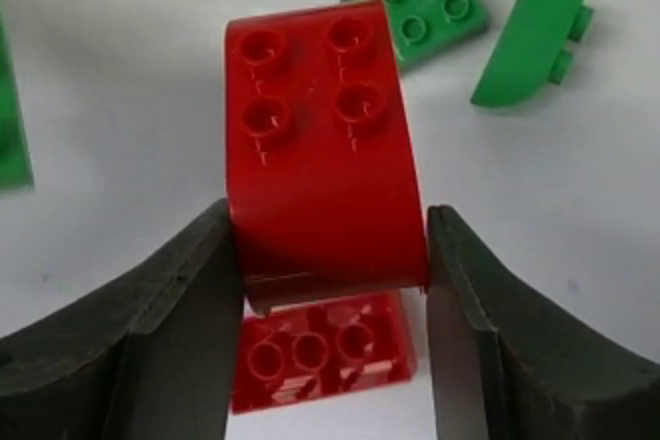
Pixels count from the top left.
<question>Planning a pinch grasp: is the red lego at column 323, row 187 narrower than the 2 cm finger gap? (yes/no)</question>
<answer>no</answer>
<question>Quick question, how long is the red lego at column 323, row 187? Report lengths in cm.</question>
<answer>about 5.3 cm</answer>
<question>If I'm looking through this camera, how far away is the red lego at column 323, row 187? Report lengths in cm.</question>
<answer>about 13.0 cm</answer>
